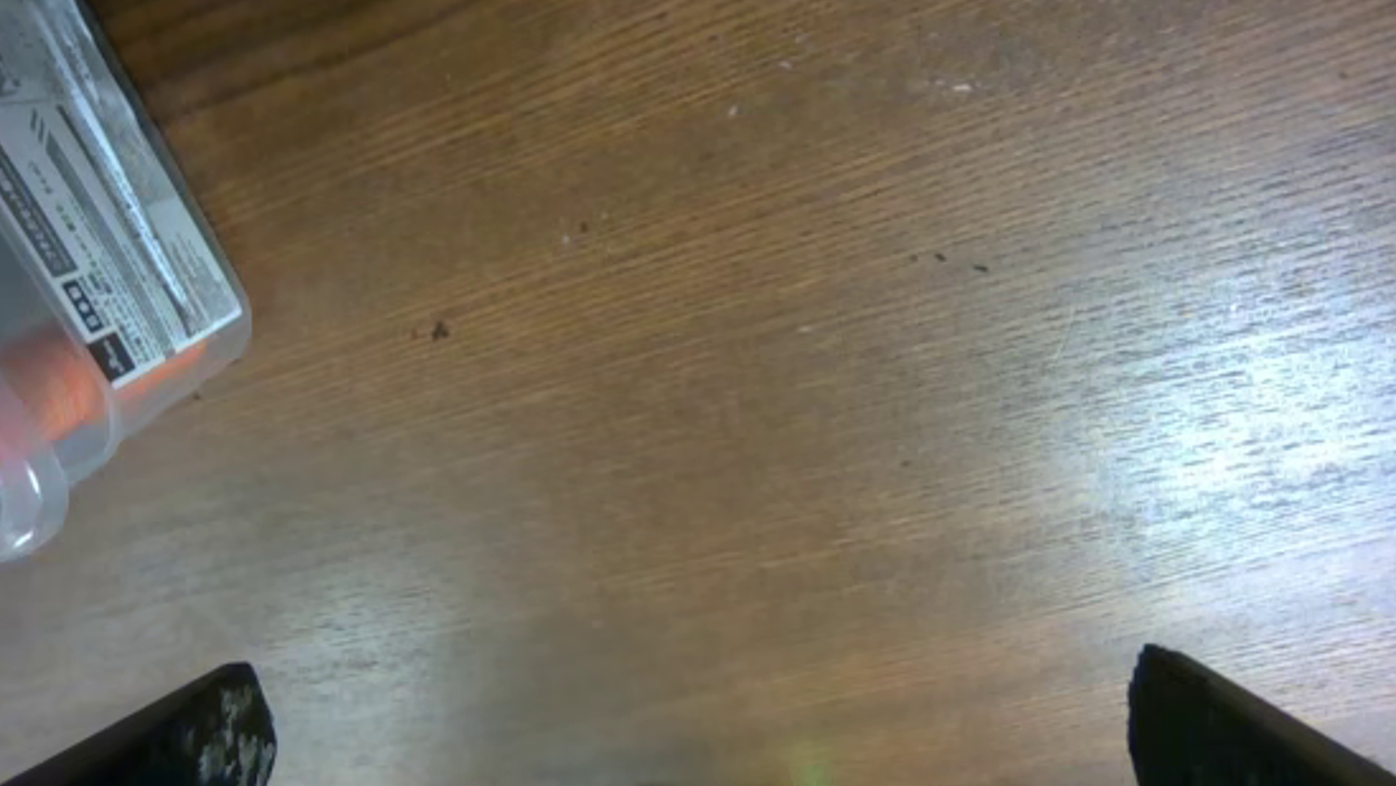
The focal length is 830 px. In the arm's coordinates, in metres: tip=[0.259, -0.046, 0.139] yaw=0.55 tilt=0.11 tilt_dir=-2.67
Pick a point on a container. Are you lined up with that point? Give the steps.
Container: at (49, 286)
Where the gripper would land: (729, 317)
Error right in the picture ≈ -0.145 m
Error up in the picture ≈ 0.021 m
Picture right, in the arm's axes = (cos(yaw), sin(yaw)) = (cos(0.55), sin(0.55)) = (0.853, 0.523)
Picture up, in the arm's axes = (-sin(yaw), cos(yaw)) = (-0.523, 0.853)
Move = error right × picture right + error up × picture up = -0.145 × (0.853, 0.523) + 0.021 × (-0.523, 0.853) = (-0.135, -0.058) m
Target = tip + move = (0.259, -0.046) + (-0.135, -0.058) = (0.124, -0.104) m
Distance to move = √((-0.135)² + (-0.058)²) = 0.147 m
Lined up (within 0.02 m)? 0.147 ≥ 0.02, so no
